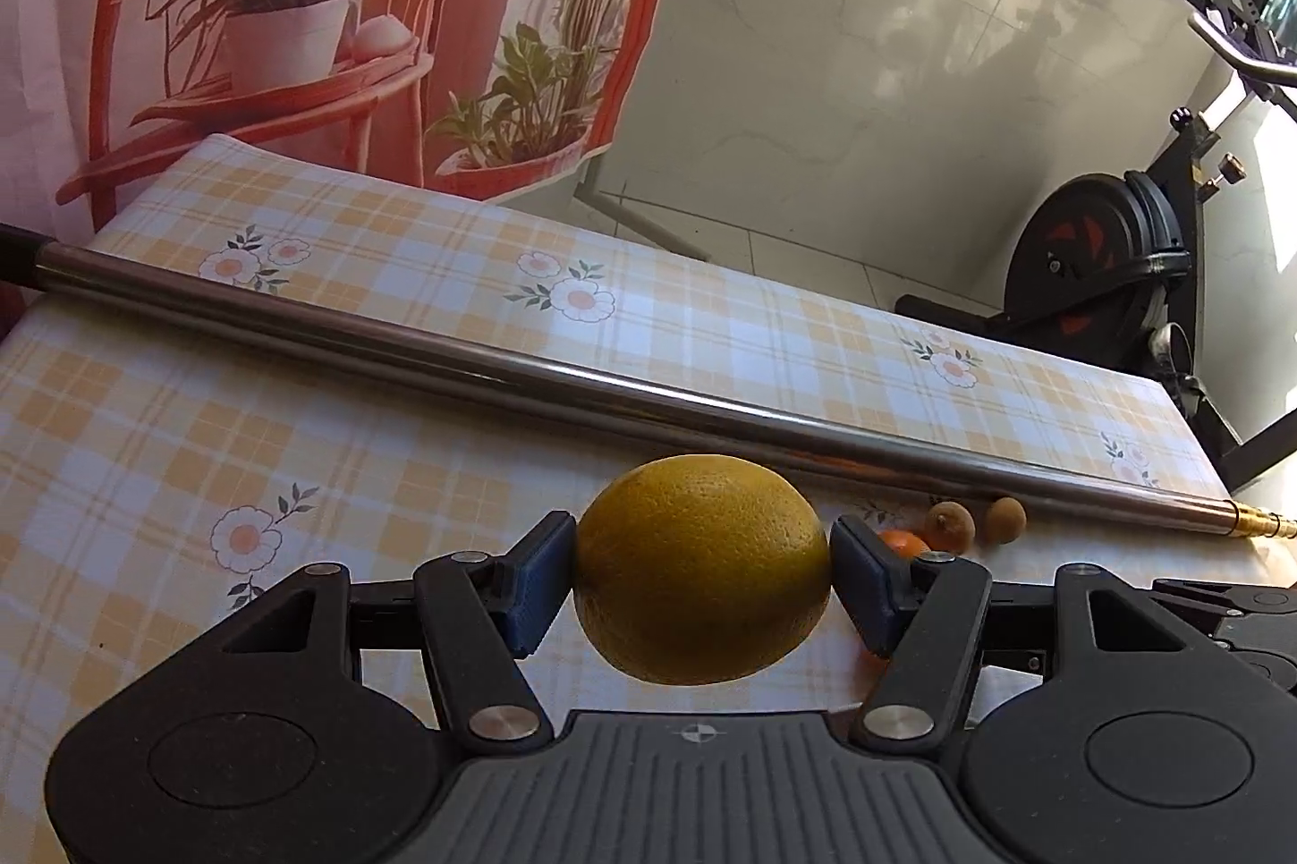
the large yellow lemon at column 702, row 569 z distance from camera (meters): 0.116
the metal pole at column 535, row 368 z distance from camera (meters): 0.296
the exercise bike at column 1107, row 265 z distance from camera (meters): 1.110
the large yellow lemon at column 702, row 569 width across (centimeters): 5.0
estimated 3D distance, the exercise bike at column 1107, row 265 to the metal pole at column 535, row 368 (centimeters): 120.0
